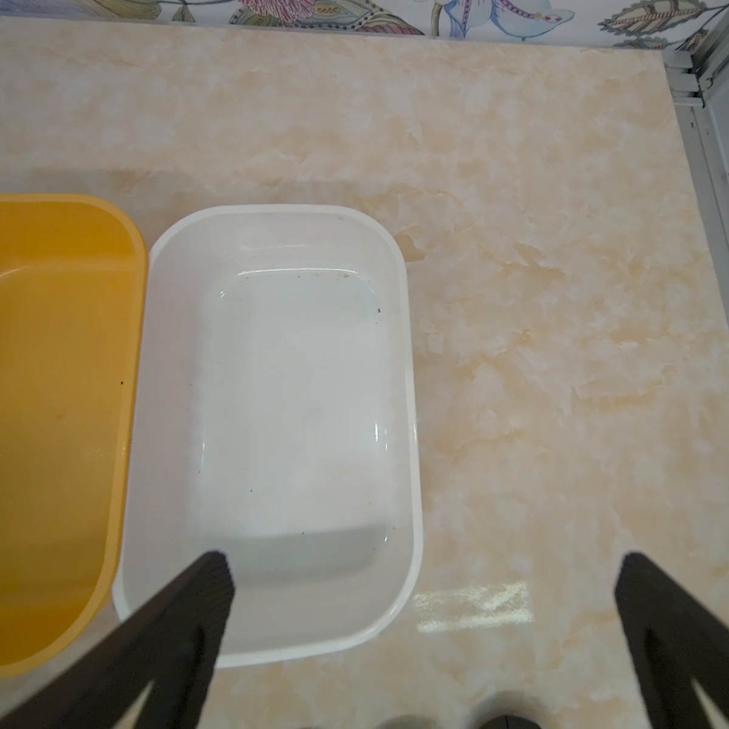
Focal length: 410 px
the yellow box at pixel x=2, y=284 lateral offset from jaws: 30.9cm to the left
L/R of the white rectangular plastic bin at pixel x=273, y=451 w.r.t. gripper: Left
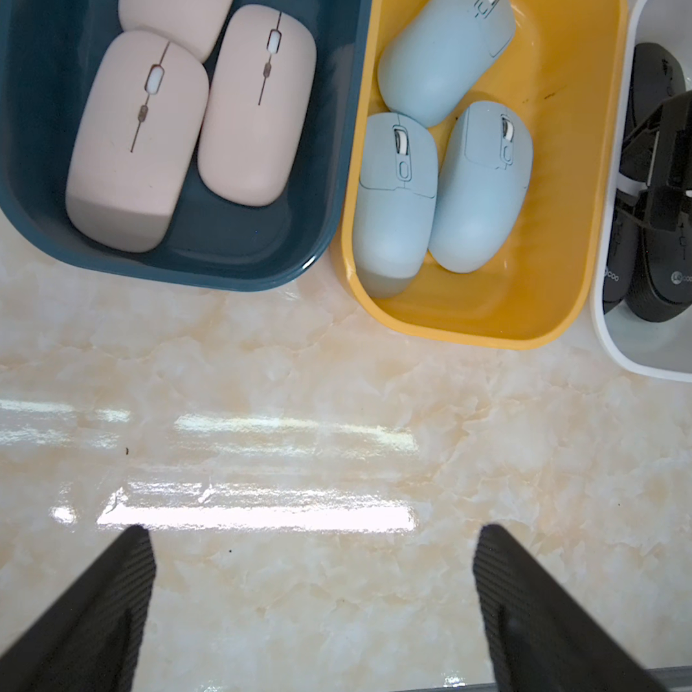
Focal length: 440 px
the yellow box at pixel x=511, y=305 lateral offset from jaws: 13.7cm to the right
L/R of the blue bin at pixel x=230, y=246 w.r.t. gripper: Left
